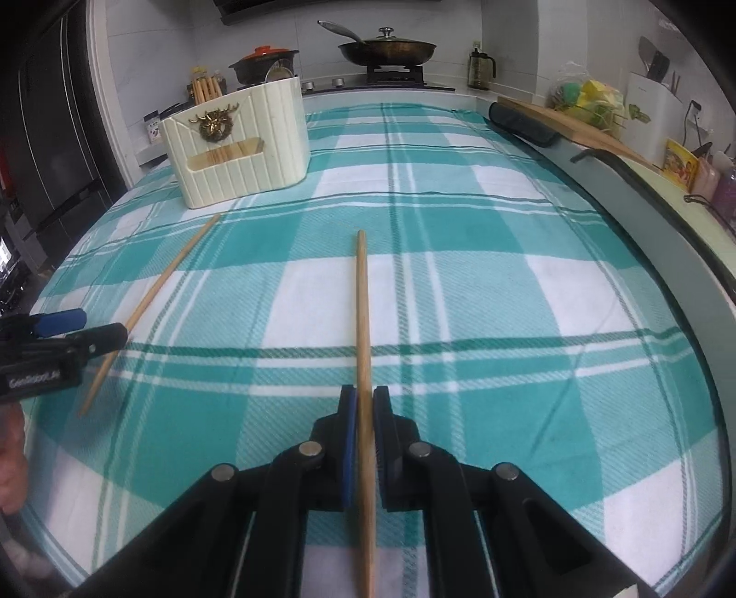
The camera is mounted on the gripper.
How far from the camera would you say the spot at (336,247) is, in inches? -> 8.0 in
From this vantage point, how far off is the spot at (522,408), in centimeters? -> 11.6 cm
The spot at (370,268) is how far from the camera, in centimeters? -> 18.5 cm
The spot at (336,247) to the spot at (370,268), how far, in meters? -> 0.036 m
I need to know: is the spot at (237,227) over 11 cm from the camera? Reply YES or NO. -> YES
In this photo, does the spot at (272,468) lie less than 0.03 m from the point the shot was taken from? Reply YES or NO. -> NO
